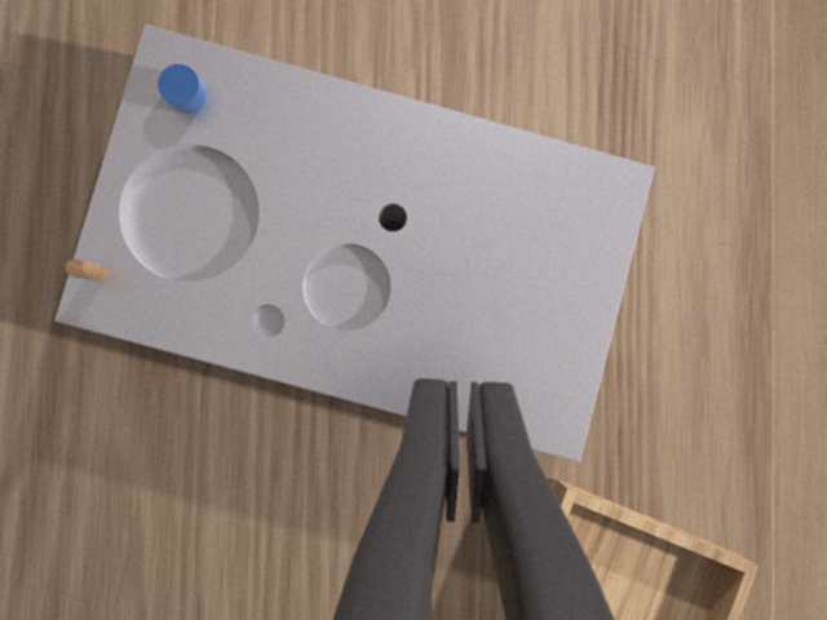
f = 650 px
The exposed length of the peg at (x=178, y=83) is 0.009 m.
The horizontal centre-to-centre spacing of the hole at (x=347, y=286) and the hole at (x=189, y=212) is 0.059 m.
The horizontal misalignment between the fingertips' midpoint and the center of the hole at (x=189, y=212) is 0.103 m.
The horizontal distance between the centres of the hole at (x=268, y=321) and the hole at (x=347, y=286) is 0.029 m.
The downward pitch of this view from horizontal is 87°.
